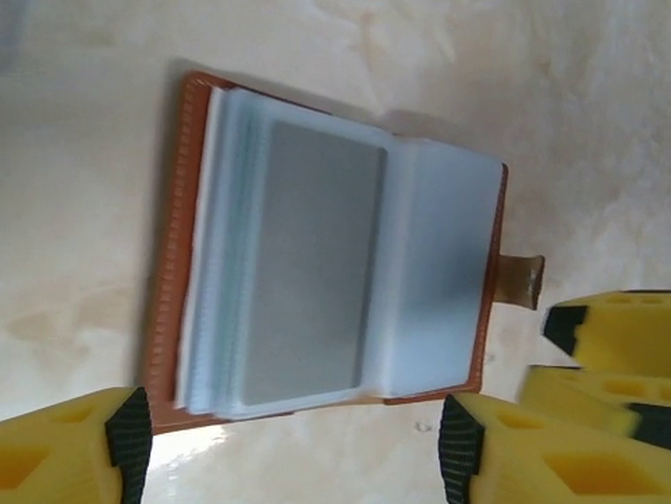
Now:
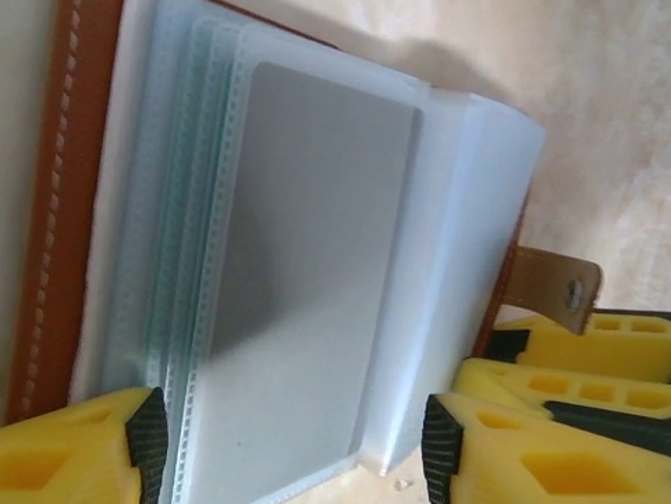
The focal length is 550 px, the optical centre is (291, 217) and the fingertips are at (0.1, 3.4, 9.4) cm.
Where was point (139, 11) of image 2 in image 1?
[217, 102]
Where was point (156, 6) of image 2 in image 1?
[225, 98]
